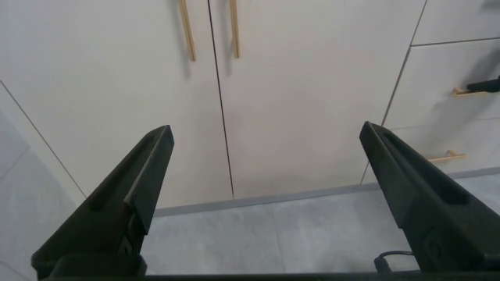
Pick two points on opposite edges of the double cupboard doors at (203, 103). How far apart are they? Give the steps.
True size ≈ 77.2 cm
Edge pixels: (18, 103), (387, 103)
Size in pixels = 387 − 18 = 369 px
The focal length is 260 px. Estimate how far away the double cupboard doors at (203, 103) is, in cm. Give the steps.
Depth = focal length × true size ÷ size in pixels = 260 × 77.2 ÷ 369 = 54.4 cm
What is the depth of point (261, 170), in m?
0.705
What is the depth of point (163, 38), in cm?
44.7
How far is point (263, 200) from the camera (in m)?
0.877
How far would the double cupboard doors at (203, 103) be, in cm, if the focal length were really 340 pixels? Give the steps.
Depth = focal length × true size ÷ size in pixels = 340 × 77.2 ÷ 369 = 71.1 cm
